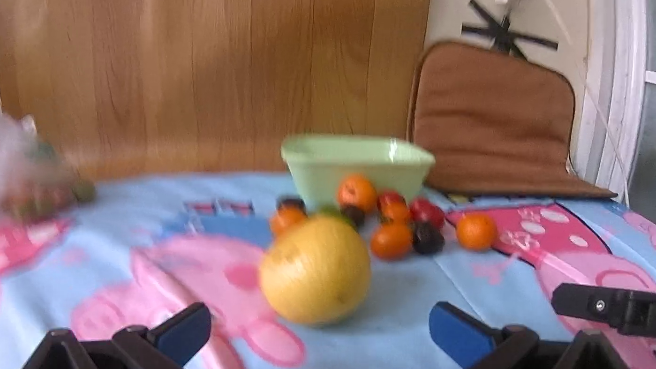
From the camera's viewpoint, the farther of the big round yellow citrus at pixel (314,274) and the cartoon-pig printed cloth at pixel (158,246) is the cartoon-pig printed cloth.
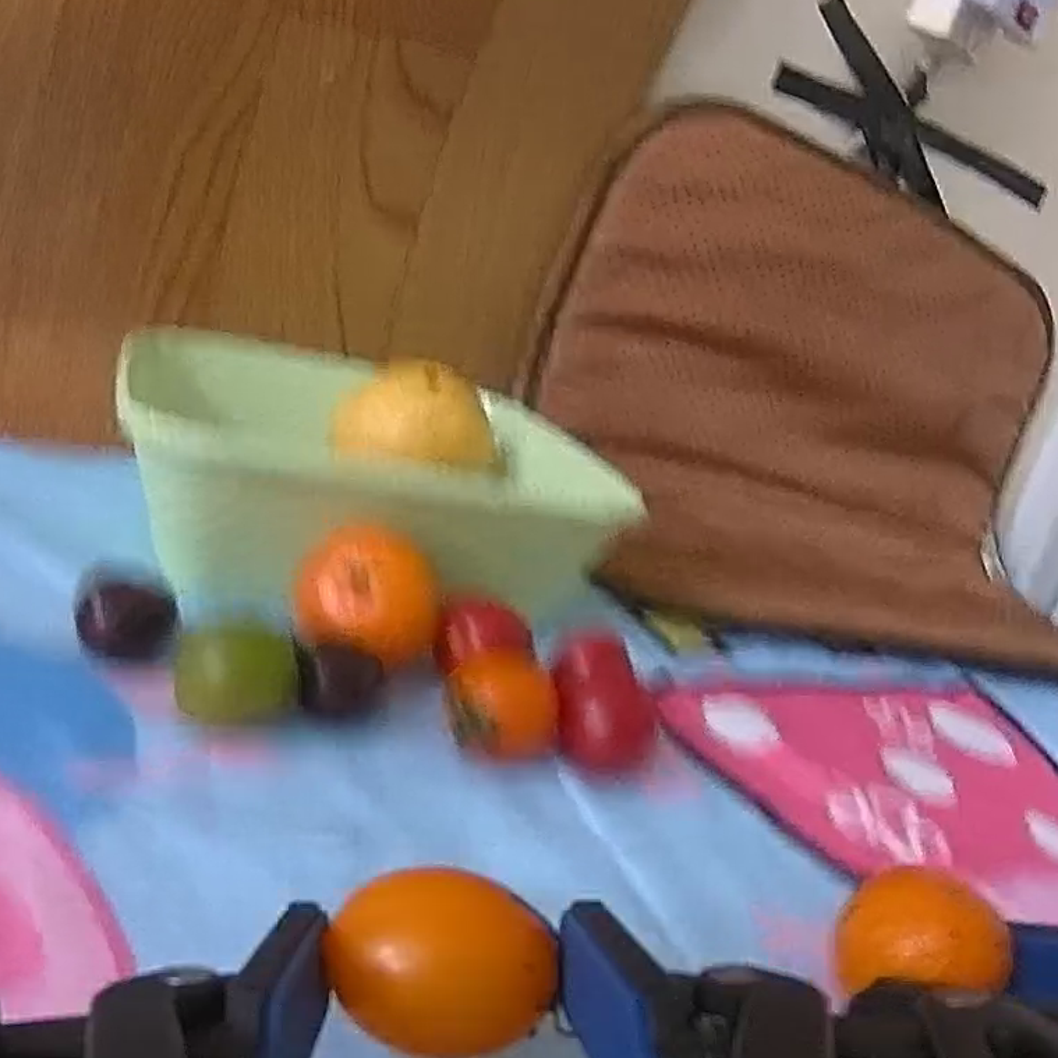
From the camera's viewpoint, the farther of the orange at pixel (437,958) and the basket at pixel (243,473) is the basket.
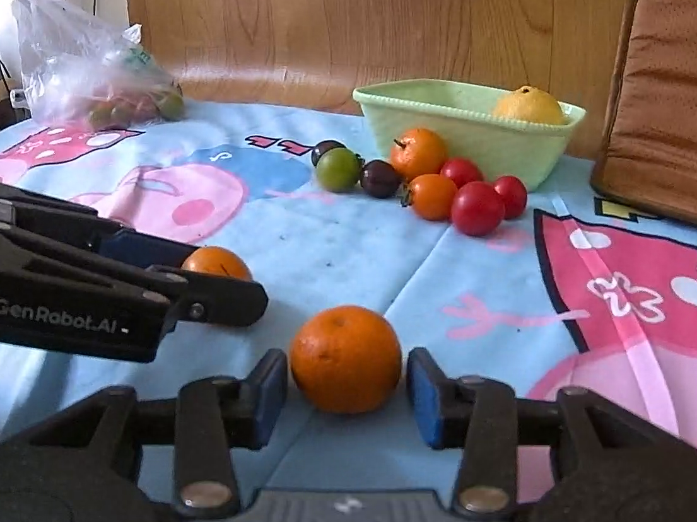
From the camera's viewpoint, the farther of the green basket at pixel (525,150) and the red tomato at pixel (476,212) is the green basket.
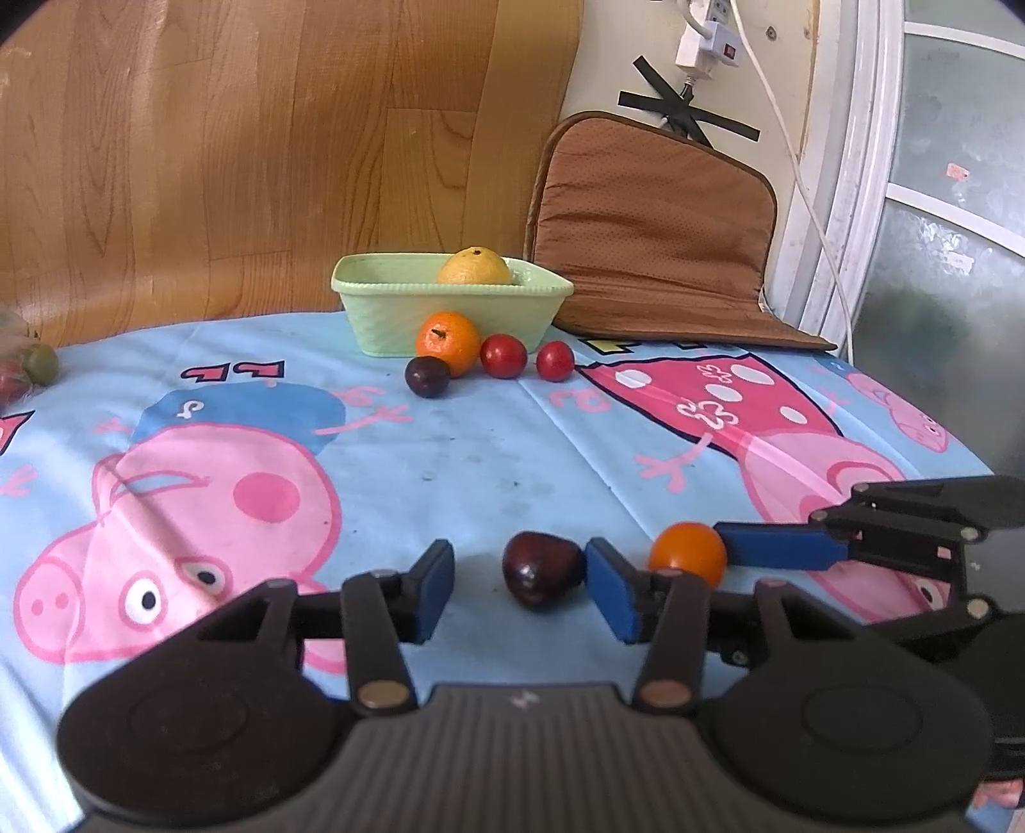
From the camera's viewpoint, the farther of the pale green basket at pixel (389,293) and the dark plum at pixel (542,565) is the pale green basket.
